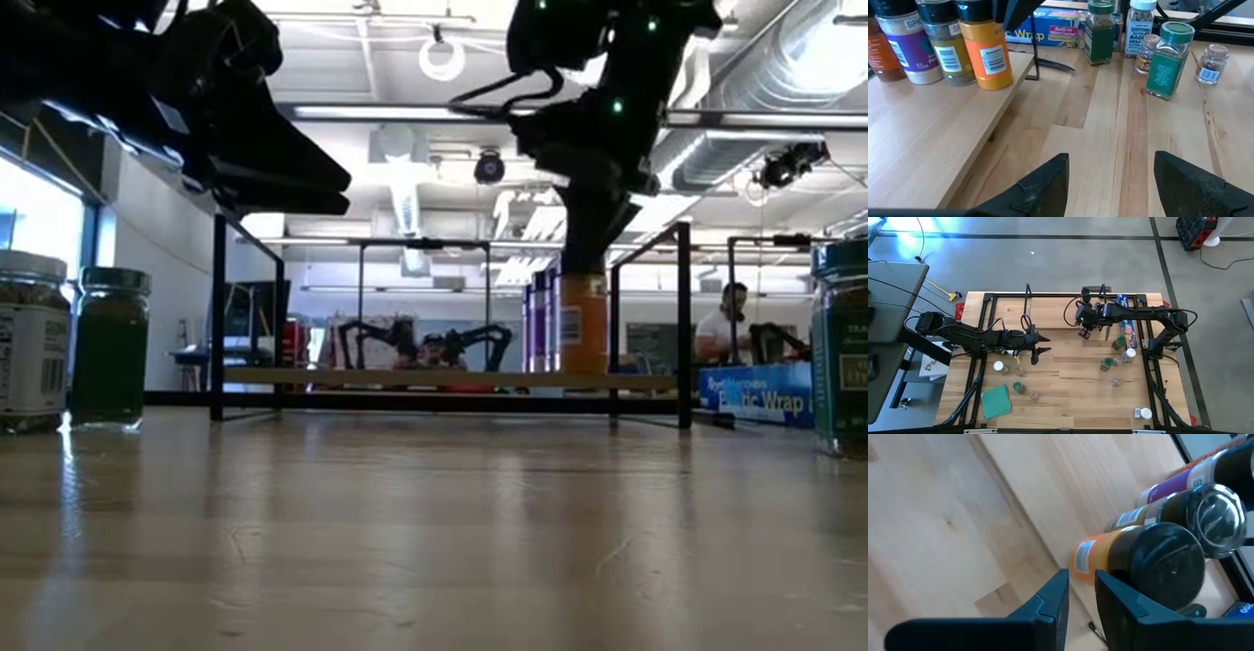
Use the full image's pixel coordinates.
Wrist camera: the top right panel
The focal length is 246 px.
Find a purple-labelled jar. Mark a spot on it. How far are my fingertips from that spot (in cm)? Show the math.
Where the fingertips would meet: pixel (1109, 163), depth ~ 11.0 cm
Purple-labelled jar: pixel (905, 37), depth ~ 27.9 cm
Ahead = object depth - fingertip depth = 27.9 - 11.0 = 16.9 cm
Right of the fingertips ~ -21.8 cm
Down from the fingertips ~ -11.3 cm
Total distance = sqrt(ahead**2 + right**2 + down**2) = sqrt(16.9**2 + (-21.8)**2 + (-11.3)**2) = 29.8 cm
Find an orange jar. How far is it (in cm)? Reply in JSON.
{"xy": [985, 46], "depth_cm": 27.5}
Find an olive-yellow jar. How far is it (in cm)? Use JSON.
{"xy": [946, 43], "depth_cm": 28.1}
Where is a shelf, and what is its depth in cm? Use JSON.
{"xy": [927, 140], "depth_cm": 25.4}
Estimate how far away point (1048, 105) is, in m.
0.37
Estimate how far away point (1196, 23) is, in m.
0.54
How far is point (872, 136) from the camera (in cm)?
25.4
